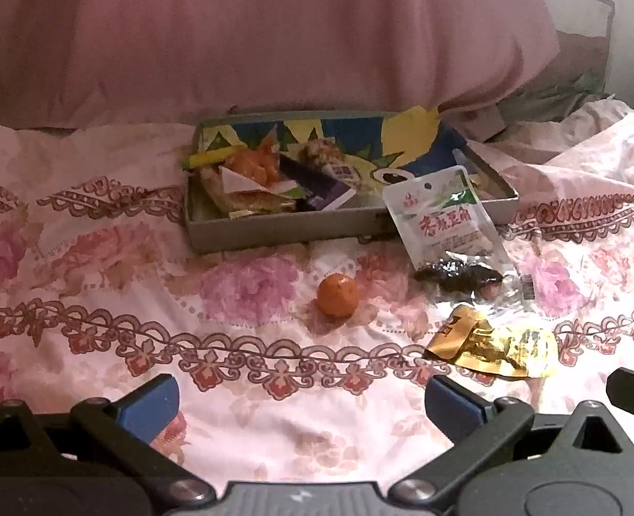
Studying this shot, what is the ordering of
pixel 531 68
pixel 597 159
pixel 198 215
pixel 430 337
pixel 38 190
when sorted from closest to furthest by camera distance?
1. pixel 430 337
2. pixel 198 215
3. pixel 38 190
4. pixel 597 159
5. pixel 531 68

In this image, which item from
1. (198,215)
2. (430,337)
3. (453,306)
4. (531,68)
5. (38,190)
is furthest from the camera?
(531,68)

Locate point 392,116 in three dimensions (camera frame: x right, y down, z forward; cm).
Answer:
(12.0, -22.3, 57.3)

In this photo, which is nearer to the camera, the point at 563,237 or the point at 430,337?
the point at 430,337

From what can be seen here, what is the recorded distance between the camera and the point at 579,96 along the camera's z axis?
70.3 centimetres

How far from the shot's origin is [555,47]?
0.554m

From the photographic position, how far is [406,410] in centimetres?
22.7

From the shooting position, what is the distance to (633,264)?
367 mm

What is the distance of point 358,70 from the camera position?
0.619 meters

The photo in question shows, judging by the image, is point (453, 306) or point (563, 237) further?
point (563, 237)

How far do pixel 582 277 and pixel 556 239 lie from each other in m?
0.069

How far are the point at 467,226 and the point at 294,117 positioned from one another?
0.320m

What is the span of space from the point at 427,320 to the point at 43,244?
38.7 centimetres

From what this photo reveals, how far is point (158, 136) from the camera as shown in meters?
0.503

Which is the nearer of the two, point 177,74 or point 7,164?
point 7,164

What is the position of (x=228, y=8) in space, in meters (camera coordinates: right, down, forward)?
(-0.153, -0.453, 0.578)

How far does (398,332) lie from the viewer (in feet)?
0.970

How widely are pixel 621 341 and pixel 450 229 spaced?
0.690 feet

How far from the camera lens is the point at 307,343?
0.280 meters

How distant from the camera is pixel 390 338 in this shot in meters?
0.290

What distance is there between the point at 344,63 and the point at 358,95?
6.5cm

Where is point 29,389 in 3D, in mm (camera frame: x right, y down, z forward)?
(-202, 89, 204)

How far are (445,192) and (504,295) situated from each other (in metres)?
0.116
